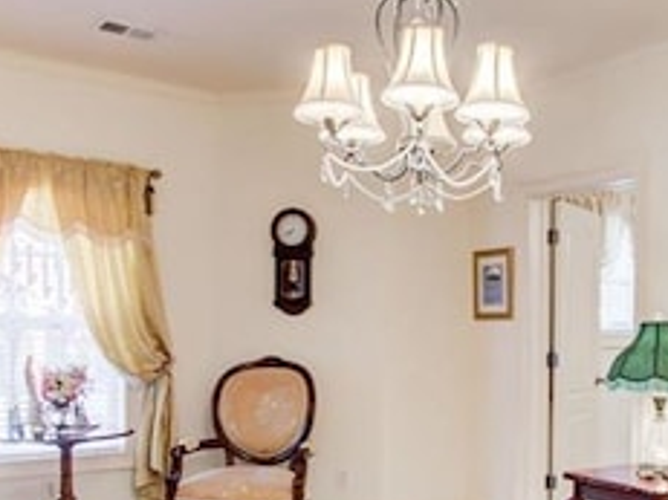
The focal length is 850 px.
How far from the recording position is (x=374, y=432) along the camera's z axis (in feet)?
16.4

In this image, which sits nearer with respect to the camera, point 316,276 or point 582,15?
point 582,15

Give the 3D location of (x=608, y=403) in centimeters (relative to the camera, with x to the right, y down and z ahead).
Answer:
(179, 100, 533)

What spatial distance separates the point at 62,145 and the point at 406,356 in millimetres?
2279

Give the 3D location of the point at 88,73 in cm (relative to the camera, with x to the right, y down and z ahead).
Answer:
(-134, -95, 498)

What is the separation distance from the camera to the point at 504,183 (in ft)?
16.5

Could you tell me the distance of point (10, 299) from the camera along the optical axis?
4.77m

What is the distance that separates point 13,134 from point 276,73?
1.44 metres

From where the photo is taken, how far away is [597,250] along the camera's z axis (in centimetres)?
525

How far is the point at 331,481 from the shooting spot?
507 cm

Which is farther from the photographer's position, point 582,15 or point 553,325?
point 553,325

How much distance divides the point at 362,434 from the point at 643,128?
2336mm

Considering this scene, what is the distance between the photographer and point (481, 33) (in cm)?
409

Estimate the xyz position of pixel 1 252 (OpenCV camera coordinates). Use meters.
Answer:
(-1.70, 0.04, 4.62)

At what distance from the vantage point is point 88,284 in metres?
4.87

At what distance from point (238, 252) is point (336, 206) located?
68cm

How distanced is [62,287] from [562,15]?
3.02m

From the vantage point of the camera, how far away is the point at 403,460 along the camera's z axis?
5035mm

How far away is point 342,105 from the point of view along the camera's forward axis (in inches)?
98.2

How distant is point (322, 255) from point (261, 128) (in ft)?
2.83
